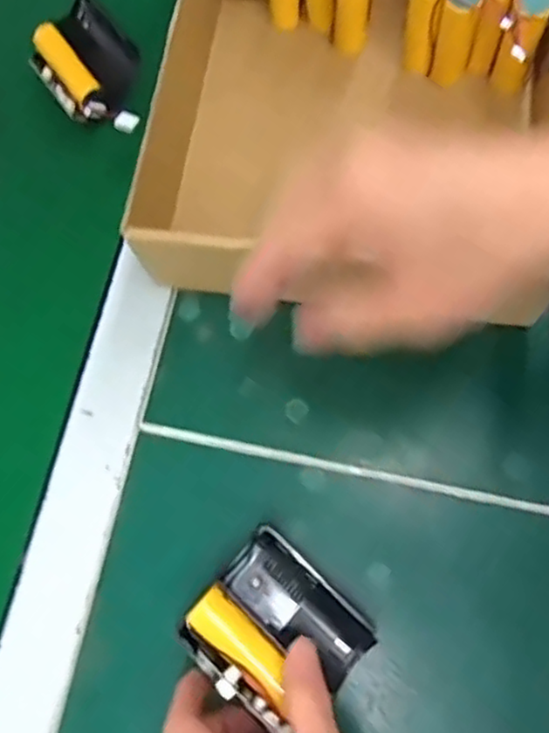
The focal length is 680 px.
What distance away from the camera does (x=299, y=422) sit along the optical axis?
395 mm

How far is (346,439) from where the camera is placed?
1.285 feet

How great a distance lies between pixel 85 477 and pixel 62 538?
0.034 m

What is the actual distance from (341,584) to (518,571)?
9.4 cm

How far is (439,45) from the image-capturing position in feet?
1.347

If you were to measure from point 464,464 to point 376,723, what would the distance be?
0.136 metres

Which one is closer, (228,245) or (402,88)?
(228,245)

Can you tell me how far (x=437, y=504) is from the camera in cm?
38.1

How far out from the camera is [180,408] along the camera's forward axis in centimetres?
40.4

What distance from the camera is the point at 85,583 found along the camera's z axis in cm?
38.6

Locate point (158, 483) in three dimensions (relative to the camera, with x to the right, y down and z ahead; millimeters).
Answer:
(-66, 65, 395)

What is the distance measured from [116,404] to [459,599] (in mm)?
218

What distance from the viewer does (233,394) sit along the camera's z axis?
0.403 meters

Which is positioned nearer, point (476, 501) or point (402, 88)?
point (476, 501)

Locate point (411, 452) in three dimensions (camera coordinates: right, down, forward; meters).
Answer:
(0.076, 0.047, 0.389)

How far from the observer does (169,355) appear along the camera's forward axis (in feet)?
1.350

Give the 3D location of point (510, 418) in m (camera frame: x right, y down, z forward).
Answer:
(0.132, 0.028, 0.389)

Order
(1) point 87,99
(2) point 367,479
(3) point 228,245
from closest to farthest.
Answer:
(3) point 228,245 < (2) point 367,479 < (1) point 87,99

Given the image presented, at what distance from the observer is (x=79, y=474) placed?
0.394 meters

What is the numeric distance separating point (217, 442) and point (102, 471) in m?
0.067

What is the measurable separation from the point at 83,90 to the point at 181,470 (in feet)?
0.838

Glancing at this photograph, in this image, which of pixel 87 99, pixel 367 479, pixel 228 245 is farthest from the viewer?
pixel 87 99

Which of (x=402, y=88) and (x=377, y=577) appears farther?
(x=402, y=88)
